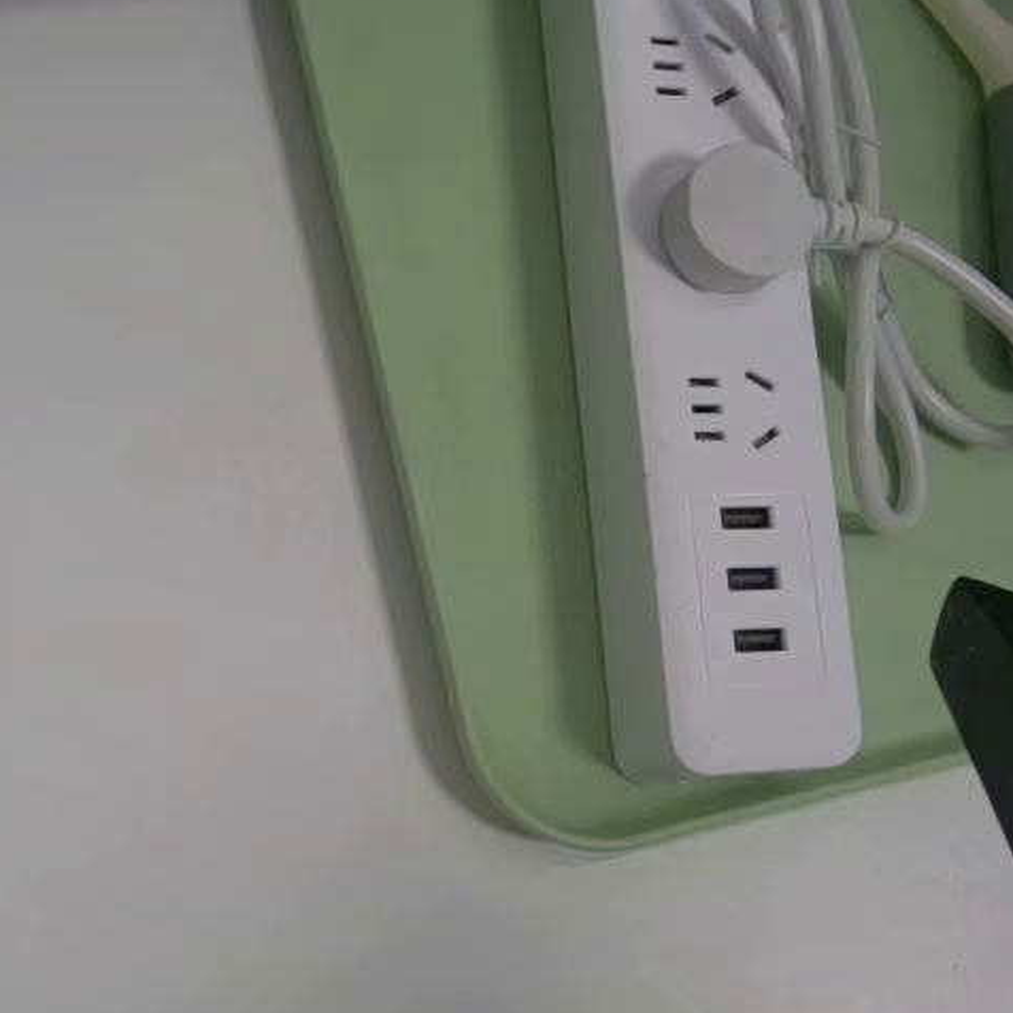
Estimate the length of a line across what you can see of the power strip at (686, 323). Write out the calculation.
Actual size ≈ 5.5 cm
Endpoints: (573, 335), (810, 311)
Size in the image = √((810 - 573)² + (335 - 311)²) = 238 px
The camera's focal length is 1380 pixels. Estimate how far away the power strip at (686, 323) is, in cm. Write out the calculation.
Distance = focal length · actual size / size in the image = 1380 · 5.5 / 238 = 31.9 cm
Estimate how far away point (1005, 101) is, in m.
0.37
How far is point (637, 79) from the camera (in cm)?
31.9
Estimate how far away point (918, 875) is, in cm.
34.3
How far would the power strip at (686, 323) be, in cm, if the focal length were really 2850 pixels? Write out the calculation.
Distance = focal length · actual size / size in the image = 2850 · 5.5 / 238 = 65.9 cm
